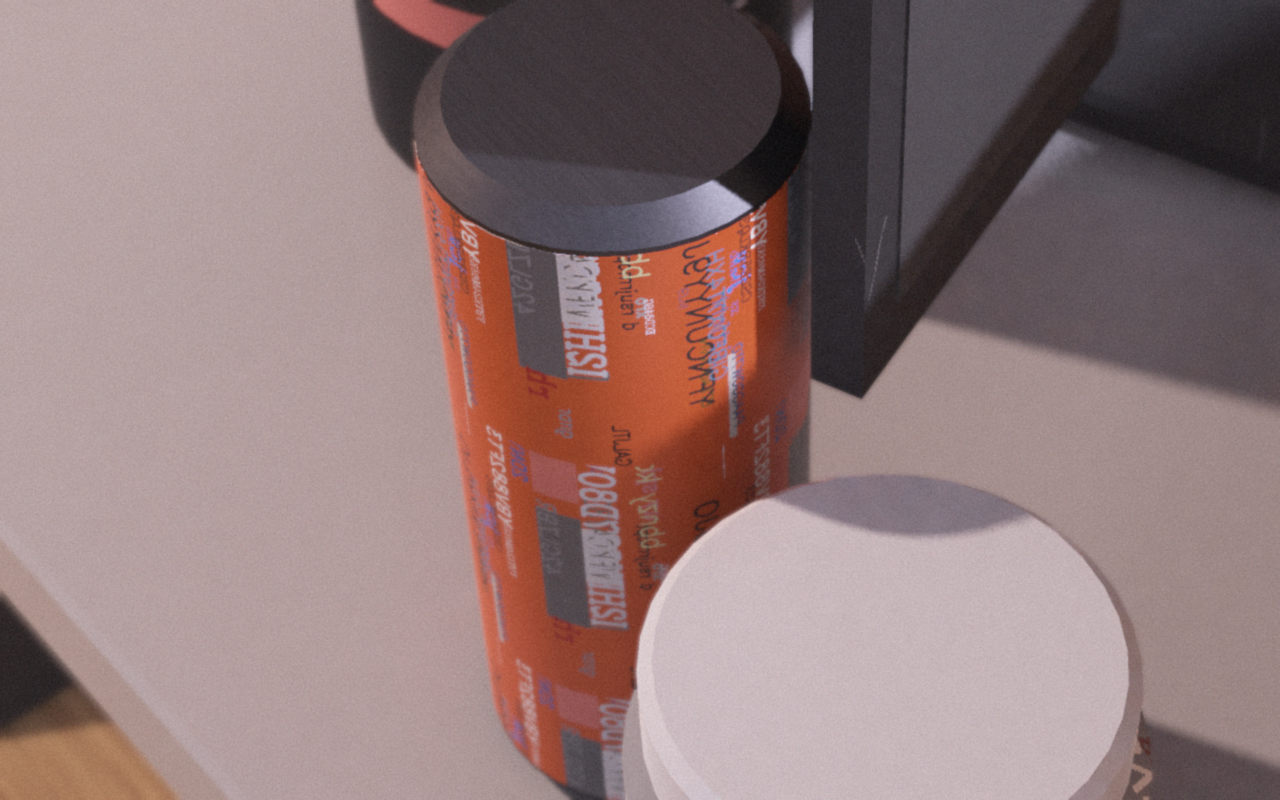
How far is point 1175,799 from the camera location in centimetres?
43.8

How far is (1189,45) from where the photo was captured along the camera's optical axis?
54.5 centimetres

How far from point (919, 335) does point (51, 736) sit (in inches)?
44.42

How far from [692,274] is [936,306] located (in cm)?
17.2

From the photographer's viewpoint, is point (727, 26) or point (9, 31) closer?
point (727, 26)

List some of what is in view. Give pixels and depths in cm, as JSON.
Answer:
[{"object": "can", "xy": [612, 326], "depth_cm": 35.4}]

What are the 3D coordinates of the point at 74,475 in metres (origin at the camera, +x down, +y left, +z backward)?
(0.014, 0.103, -0.495)

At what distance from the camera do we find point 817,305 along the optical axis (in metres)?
0.362

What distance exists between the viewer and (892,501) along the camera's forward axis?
35.7 cm

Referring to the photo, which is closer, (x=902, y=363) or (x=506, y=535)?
(x=506, y=535)

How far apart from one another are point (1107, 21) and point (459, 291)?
0.111 metres

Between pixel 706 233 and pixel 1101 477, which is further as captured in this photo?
pixel 1101 477

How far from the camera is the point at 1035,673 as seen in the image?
0.337 meters

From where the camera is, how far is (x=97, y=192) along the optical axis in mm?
545

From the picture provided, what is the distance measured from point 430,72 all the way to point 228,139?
195mm

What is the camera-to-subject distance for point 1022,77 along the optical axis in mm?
378

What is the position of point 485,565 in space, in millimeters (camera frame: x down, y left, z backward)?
(25, 23, -413)

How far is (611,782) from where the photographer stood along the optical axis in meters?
0.433
